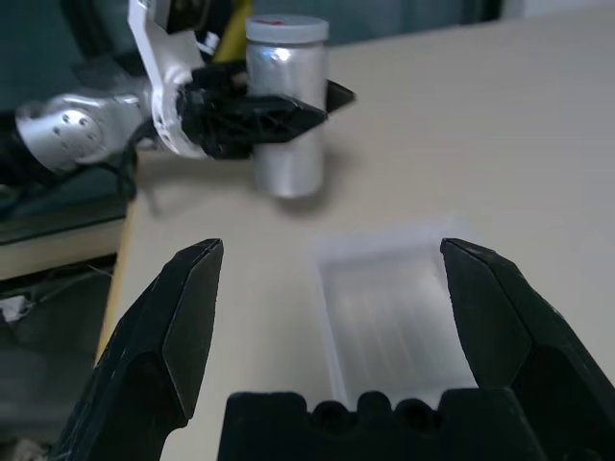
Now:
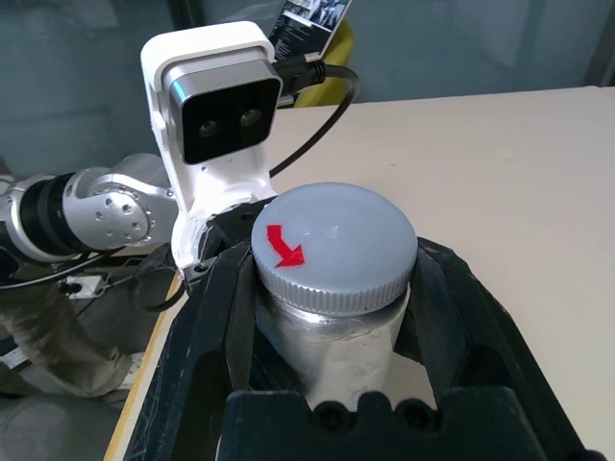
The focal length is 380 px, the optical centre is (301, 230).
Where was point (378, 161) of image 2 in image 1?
hidden
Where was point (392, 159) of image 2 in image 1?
hidden
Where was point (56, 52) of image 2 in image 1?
out of view
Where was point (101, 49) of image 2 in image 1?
out of view
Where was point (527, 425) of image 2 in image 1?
on the gripper
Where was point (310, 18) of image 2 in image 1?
out of view
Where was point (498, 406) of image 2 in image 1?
on the gripper
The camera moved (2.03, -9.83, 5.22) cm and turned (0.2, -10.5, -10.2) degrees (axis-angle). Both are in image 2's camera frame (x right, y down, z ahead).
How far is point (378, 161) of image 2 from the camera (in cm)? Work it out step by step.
Same point in image 1: hidden, so can't triangulate
Depth: about 54.4 cm
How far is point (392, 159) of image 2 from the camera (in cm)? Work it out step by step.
Same point in image 1: hidden, so can't triangulate
Depth: about 54.2 cm
